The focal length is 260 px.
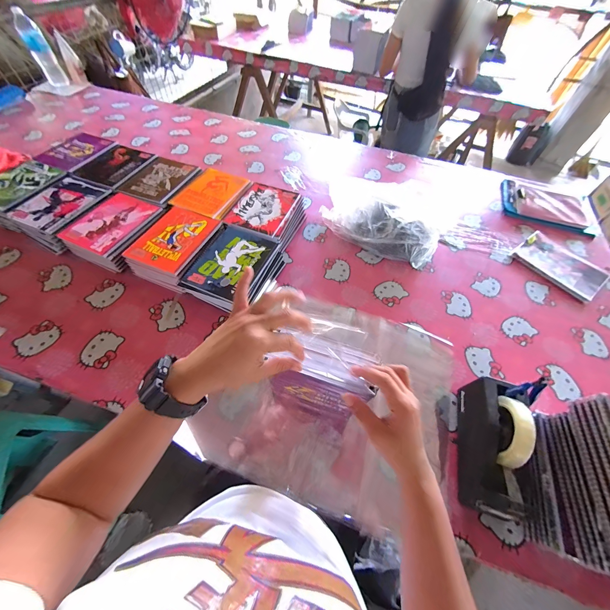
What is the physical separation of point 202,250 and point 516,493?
73.0cm

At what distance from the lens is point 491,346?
60.2cm

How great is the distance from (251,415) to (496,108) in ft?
6.645

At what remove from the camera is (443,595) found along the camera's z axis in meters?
0.247

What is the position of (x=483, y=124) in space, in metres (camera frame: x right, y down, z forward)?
(1.083, -1.094, 1.571)

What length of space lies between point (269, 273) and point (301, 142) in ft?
2.484

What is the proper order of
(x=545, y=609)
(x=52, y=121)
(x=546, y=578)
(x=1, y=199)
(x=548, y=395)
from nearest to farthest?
(x=546, y=578) < (x=548, y=395) < (x=1, y=199) < (x=545, y=609) < (x=52, y=121)

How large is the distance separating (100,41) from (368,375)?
7.323ft

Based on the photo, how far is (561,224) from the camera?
33.62 inches

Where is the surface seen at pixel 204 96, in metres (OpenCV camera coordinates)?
(-0.841, -1.737, 2.159)

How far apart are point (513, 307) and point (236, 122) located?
124.6 cm

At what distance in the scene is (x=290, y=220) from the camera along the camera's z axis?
2.383ft

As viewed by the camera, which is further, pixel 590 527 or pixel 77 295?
pixel 77 295

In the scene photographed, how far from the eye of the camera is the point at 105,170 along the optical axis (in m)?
0.777

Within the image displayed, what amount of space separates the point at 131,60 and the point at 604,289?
2.513 m

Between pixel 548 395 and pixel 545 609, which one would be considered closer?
pixel 548 395

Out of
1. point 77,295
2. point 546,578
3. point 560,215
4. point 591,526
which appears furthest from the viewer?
point 560,215

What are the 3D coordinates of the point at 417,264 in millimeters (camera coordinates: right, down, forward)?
(314, -114, 720)

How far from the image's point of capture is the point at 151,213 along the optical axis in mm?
696

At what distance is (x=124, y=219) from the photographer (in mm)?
675

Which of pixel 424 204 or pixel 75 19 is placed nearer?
pixel 424 204

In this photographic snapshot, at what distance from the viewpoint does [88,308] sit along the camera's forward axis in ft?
1.993

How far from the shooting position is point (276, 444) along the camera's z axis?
21.81 inches
